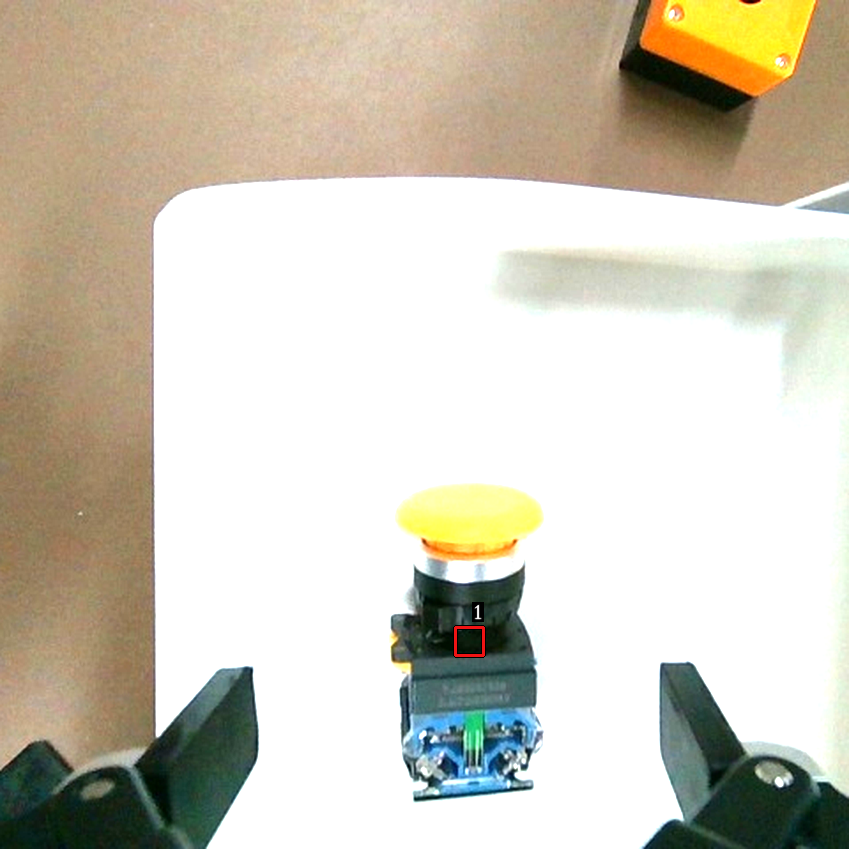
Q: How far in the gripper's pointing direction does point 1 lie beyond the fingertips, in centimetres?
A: 1.4 centimetres
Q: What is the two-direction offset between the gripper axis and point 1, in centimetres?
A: Right 0.2 centimetres / up 0.3 centimetres
